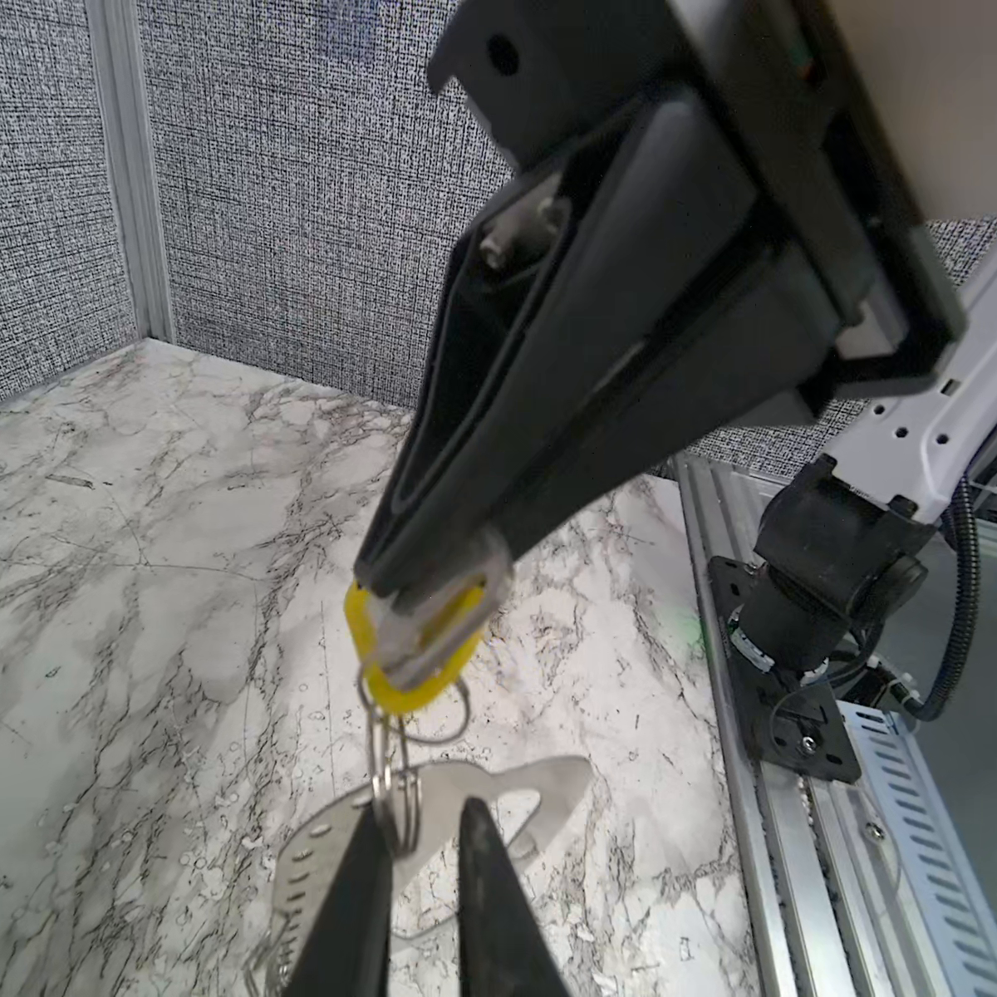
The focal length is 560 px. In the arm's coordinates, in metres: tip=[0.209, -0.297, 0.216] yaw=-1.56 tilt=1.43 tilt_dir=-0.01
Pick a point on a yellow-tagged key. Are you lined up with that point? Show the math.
Yellow-tagged key: pixel (416, 691)
Where the gripper would land if lowered straight down: (416, 834)
Error right in the image ≈ -0.003 m
Error up in the image ≈ 0.002 m
Image right, in the arm's axes = (cos(yaw), sin(yaw)) = (cos(-1.56), sin(-1.56)) = (0.011, -1.000)
Image up, in the arm's axes = (-sin(yaw), cos(yaw)) = (1.000, 0.011)
Move = error right × image right + error up × image up = -0.003 × (0.011, -1.000) + 0.002 × (1.000, 0.011) = (0.002, 0.003) m
Goal = tip + move = (0.209, -0.297) + (0.002, 0.003) = (0.211, -0.294) m
Distance to move = √(0.002² + 0.003²) = 0.004 m
Lined up (within 0.02 m)? 0.004 < 0.02, so yes
